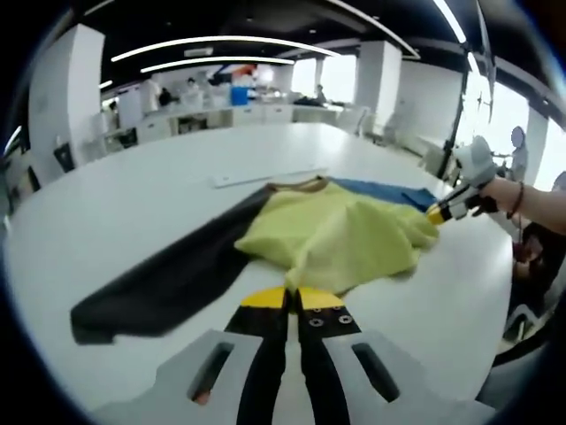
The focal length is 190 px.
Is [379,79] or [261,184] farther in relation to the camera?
[379,79]

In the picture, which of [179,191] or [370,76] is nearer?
[179,191]

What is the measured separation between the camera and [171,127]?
1.80 meters

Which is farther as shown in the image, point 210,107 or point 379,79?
point 379,79

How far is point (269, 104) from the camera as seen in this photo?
7.188ft

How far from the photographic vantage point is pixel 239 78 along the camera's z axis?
187.10 inches

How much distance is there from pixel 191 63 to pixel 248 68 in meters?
1.93

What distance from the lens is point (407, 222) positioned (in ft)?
0.85

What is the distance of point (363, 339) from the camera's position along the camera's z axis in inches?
2.32

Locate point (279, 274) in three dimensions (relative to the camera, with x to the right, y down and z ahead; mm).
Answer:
(-12, 76, 211)

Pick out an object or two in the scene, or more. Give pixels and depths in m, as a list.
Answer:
- white table (133, 204): 0.295 m
- black sleeve (168, 279): 0.181 m

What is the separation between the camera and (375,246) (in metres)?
0.21

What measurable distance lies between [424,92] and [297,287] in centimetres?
506.5

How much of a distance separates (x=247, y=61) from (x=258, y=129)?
19.448 ft

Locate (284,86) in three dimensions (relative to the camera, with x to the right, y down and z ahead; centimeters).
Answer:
(-18.6, -395.4, 512.9)

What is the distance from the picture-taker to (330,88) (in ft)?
14.77

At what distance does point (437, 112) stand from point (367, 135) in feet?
6.68

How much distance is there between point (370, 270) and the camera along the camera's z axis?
0.671ft
